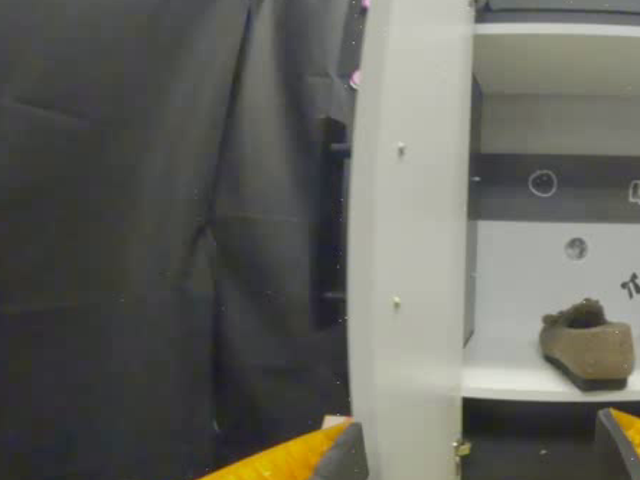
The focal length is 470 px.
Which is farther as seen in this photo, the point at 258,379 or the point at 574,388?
the point at 258,379

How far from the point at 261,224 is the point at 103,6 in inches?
28.69

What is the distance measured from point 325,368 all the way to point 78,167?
773 millimetres

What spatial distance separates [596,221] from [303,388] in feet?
2.790

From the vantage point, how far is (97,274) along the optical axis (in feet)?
3.066

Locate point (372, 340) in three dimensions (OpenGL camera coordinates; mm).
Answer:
(24, -58, -228)

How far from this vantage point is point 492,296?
0.689 m

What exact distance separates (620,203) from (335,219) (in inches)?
26.91

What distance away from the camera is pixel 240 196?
1194mm

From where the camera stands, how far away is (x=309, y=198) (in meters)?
1.149

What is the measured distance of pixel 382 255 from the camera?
237mm

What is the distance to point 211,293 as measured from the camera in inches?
47.80

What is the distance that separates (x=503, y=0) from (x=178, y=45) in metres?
0.836

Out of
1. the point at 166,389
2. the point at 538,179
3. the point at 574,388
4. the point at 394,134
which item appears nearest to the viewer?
the point at 394,134

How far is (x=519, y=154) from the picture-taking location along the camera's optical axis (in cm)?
65.9

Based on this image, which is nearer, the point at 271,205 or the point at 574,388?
the point at 574,388

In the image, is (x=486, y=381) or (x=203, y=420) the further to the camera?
(x=203, y=420)

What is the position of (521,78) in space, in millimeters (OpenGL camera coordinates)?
(284, 270, -586)

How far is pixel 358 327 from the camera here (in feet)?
0.753

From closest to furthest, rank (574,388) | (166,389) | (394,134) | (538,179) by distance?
(394,134), (574,388), (538,179), (166,389)

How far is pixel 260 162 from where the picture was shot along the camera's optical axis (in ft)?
3.897

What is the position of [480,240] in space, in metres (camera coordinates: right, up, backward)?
(0.252, -0.002, -0.696)

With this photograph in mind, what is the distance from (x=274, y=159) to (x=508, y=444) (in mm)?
914
